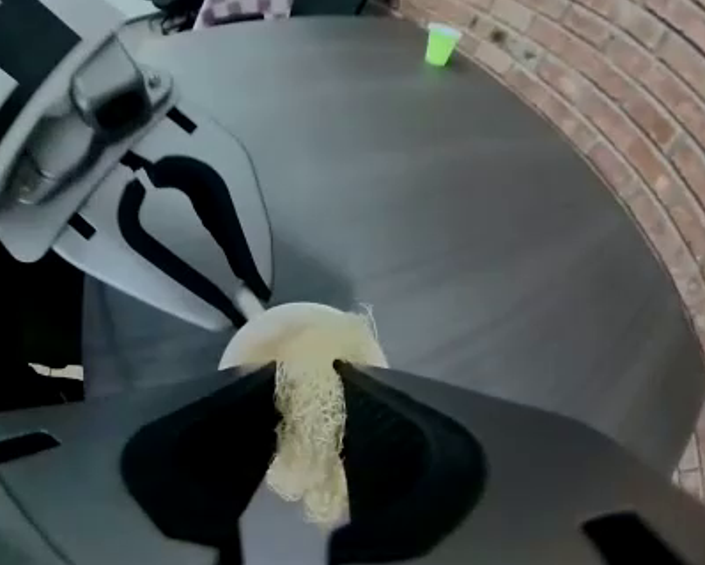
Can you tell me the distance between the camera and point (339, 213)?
29.5cm

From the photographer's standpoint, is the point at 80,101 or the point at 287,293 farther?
the point at 287,293

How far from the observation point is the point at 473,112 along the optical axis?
441mm

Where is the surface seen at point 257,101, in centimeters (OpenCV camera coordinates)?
(-14.8, -29.2, 35.4)

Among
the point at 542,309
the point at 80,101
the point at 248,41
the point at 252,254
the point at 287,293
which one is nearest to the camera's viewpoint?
the point at 80,101

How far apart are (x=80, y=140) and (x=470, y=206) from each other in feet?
1.247

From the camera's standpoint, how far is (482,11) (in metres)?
0.469

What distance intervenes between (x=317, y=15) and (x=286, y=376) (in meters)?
1.269

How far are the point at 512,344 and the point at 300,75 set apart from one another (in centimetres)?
53.8

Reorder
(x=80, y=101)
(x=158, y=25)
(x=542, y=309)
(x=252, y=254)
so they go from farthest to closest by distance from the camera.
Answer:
(x=158, y=25) → (x=542, y=309) → (x=252, y=254) → (x=80, y=101)

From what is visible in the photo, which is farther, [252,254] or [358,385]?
[252,254]

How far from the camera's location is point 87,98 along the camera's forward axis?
5.0 cm

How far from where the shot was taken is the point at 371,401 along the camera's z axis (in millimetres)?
90

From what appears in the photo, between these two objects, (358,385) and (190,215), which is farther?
(190,215)

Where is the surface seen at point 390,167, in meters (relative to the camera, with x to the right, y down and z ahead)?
(0.054, -0.151, 0.338)

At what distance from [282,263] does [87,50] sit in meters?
0.226

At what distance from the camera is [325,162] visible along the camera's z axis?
32.2 centimetres

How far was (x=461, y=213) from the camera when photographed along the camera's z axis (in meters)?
0.328

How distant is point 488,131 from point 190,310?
1.727 feet

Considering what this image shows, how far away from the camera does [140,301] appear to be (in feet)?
0.707

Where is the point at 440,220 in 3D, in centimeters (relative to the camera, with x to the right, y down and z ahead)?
(10.7, -7.2, 31.7)

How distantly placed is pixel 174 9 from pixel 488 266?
3.683m

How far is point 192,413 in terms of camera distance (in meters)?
0.062
